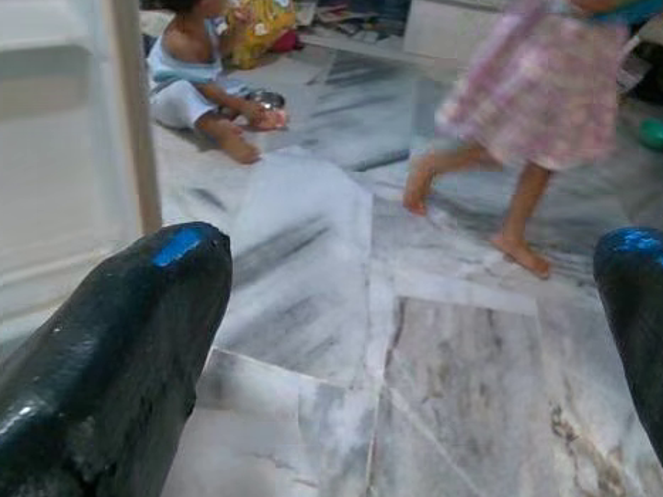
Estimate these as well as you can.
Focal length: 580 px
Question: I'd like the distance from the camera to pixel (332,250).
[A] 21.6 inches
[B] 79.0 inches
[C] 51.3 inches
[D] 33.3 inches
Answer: C

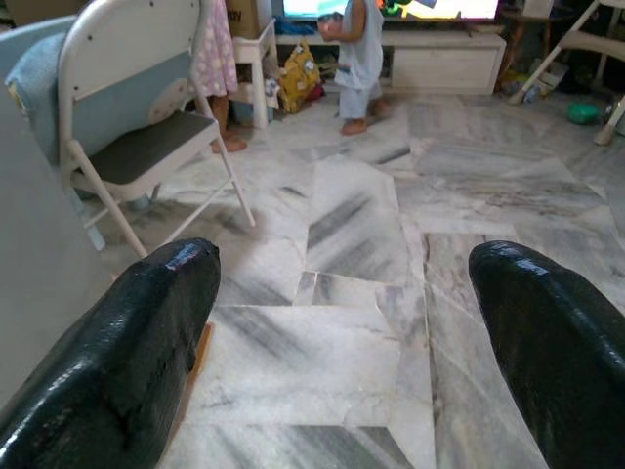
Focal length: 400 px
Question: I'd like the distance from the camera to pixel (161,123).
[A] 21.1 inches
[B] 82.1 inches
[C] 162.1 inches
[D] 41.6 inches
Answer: D

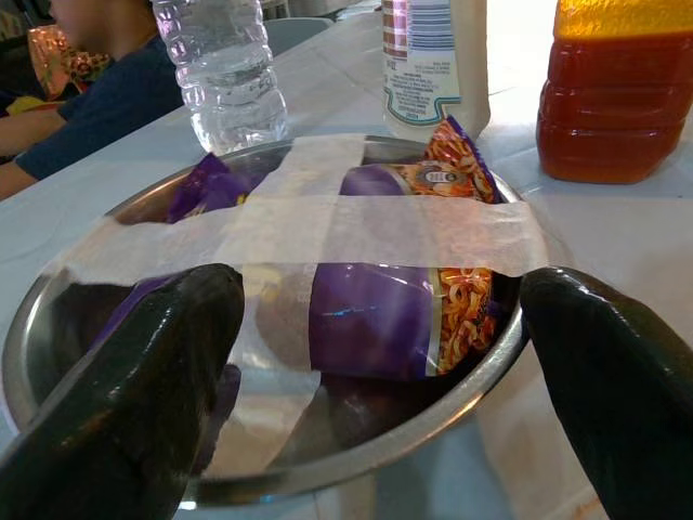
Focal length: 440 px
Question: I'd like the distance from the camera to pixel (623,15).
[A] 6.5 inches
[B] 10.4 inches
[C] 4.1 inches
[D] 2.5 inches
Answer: A

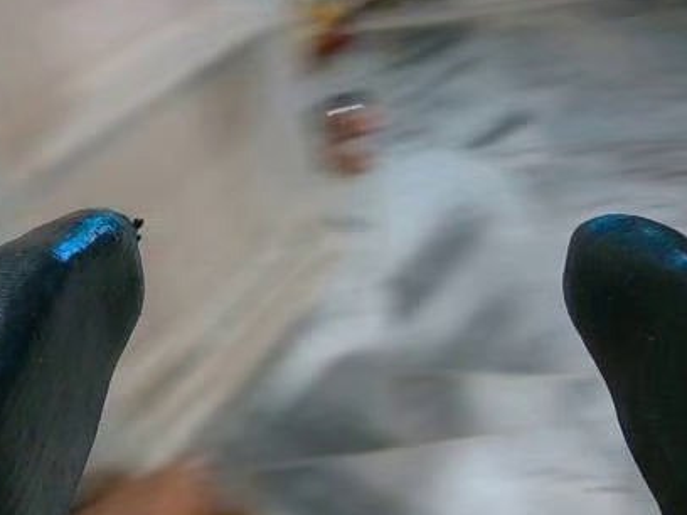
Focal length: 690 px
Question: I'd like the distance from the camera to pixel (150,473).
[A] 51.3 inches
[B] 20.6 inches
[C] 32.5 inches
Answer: C

